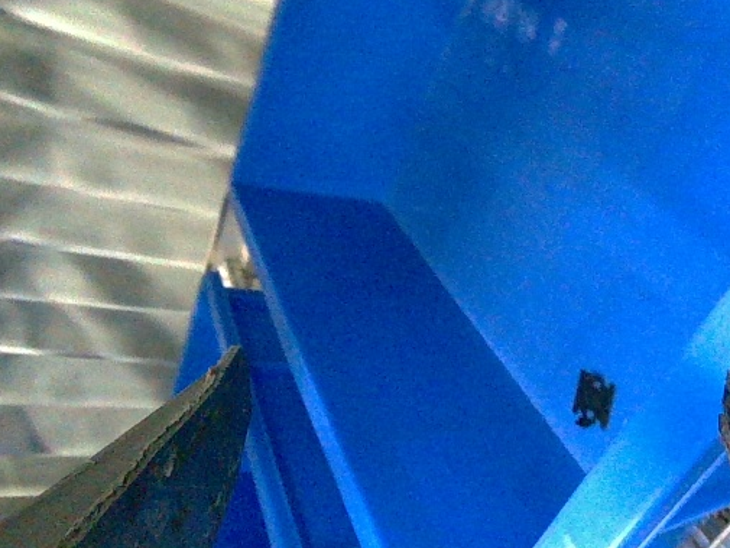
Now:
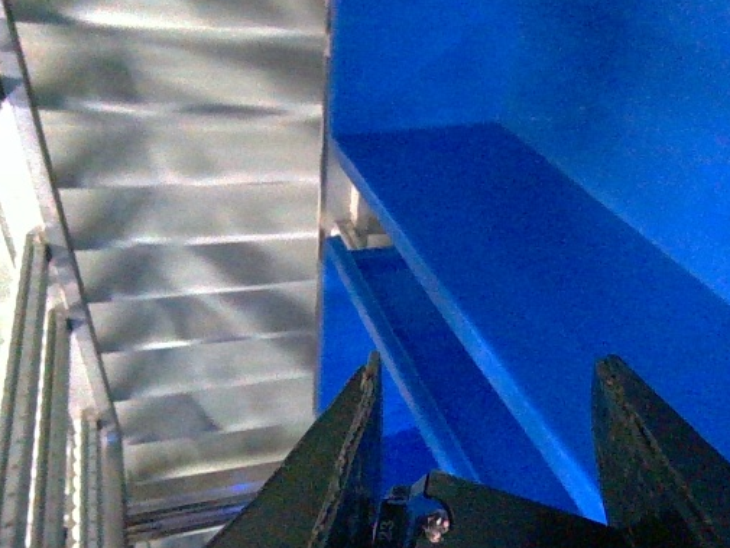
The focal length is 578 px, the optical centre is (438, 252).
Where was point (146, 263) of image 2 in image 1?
[14, 261]
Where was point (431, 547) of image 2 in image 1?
moved
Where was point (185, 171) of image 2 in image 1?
[82, 178]
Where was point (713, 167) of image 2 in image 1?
[528, 276]
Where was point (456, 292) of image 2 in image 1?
[300, 337]
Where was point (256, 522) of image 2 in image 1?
on the gripper
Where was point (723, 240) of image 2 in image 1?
[526, 336]
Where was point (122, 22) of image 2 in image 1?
[55, 26]
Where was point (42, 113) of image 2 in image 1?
out of view
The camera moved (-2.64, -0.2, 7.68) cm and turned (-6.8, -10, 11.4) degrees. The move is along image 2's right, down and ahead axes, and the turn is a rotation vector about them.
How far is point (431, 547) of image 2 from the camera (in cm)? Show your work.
In image 1: it moved, so can't triangulate
Depth ≈ 7.4 cm
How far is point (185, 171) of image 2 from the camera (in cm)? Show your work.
In image 1: (82, 178)
Lens distortion: small
With the camera's turn undone = (82, 178) rotated by (6.8, 10, -11.4) degrees = (191, 175)
Disparity in x = 191 - 185 = 6 px, too small to triangulate
Depth ≈ 103.4 cm
